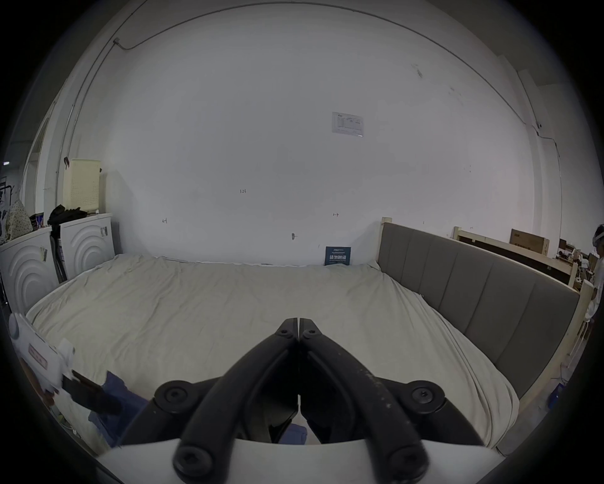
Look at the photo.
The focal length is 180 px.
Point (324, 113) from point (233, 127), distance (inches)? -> 24.2 in
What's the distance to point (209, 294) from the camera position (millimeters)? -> 671 mm
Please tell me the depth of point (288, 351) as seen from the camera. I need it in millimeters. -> 75 mm
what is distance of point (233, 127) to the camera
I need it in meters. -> 0.981 m
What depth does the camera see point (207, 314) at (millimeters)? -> 543 mm
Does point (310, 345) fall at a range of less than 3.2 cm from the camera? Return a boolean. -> false
